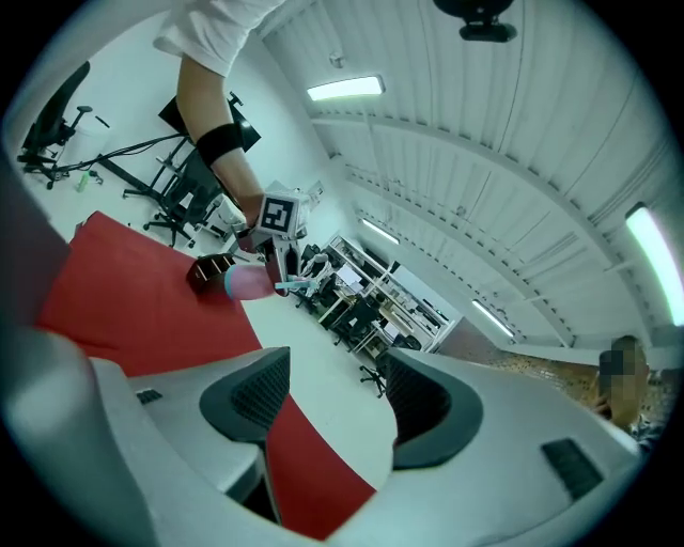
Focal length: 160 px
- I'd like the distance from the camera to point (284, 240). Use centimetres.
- 28.9 cm
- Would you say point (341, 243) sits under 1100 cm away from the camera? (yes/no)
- Yes
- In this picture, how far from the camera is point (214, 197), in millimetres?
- 1374 mm
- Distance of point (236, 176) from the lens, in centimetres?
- 23.4 cm
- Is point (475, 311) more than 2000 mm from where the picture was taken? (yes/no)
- Yes
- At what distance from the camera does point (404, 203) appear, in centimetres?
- 264.5 cm
